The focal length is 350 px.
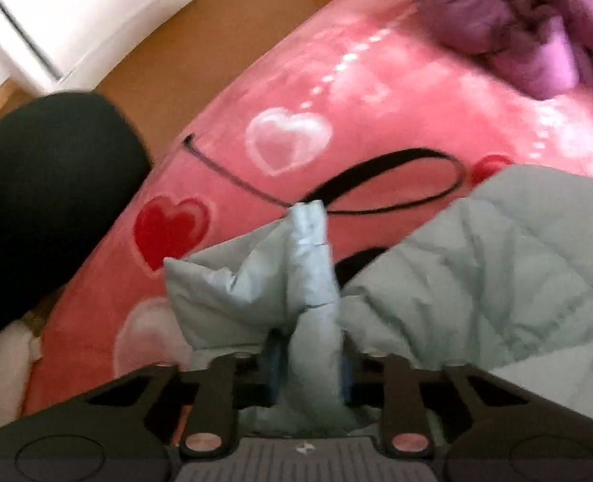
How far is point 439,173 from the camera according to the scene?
7.22 inches

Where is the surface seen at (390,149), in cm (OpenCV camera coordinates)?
(5.2, -5.2, 19.0)

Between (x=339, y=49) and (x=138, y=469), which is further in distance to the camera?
(x=339, y=49)

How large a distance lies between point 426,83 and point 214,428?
22.1 cm

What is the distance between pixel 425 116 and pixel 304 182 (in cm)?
8.5

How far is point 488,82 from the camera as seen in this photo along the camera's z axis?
0.20m

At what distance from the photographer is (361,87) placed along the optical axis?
0.20m

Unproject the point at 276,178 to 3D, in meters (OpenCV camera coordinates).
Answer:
(-0.011, -0.034, 0.192)

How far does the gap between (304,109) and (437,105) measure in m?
0.08

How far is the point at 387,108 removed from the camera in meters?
0.20

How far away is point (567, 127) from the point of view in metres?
0.19

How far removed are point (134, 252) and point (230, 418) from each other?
0.15 m

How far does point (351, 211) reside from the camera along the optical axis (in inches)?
7.23

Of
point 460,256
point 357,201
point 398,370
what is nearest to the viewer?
point 398,370

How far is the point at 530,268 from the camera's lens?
0.12m

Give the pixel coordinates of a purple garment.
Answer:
(541, 25)

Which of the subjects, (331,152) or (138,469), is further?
(331,152)

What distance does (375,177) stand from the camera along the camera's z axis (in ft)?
0.61
